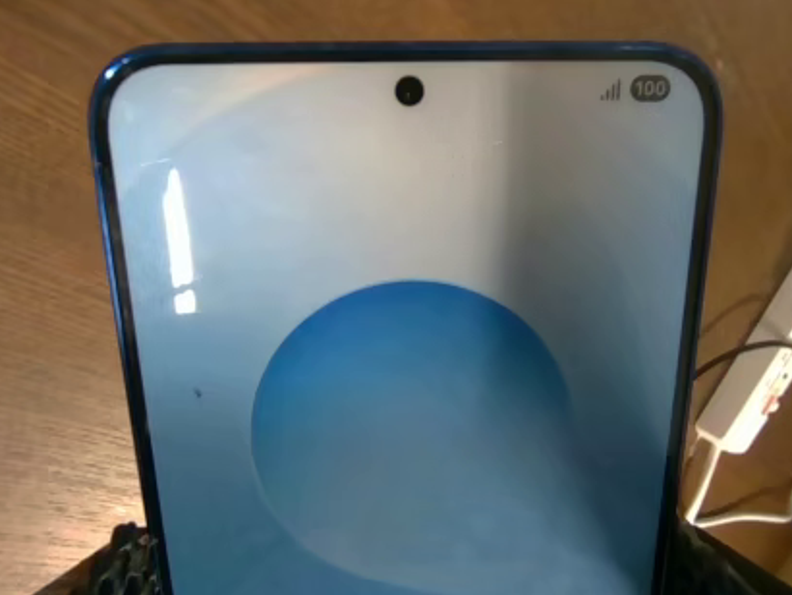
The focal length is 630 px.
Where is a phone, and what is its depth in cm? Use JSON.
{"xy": [408, 215], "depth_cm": 8.0}
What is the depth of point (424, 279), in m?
0.082
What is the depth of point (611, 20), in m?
0.274
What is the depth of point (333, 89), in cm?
7.6
